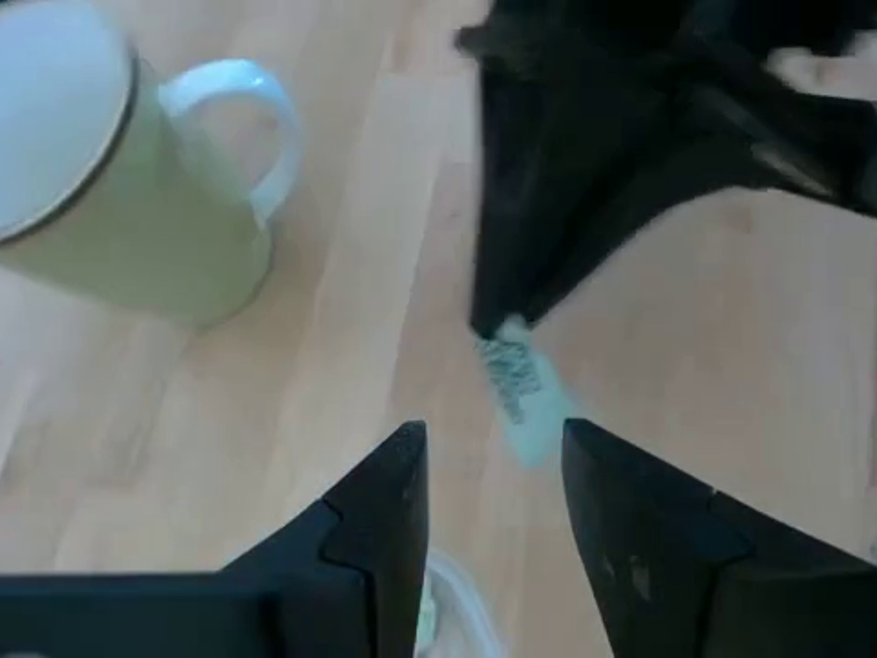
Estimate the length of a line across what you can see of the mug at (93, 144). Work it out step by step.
Physical size ≈ 8.2 cm
Edge pixels: (49, 280), (127, 42)
Apparent size = √((127 - 49)² + (280 - 42)²) = 250 px
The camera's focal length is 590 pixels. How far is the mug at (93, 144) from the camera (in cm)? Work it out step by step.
Depth = focal length · physical size / apparent size = 590 · 8.2 / 250 = 19.4 cm
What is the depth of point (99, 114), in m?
0.182
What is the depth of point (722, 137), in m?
0.137
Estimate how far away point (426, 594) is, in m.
0.228
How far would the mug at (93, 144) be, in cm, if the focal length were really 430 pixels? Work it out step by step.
Depth = focal length · physical size / apparent size = 430 · 8.2 / 250 = 14.1 cm
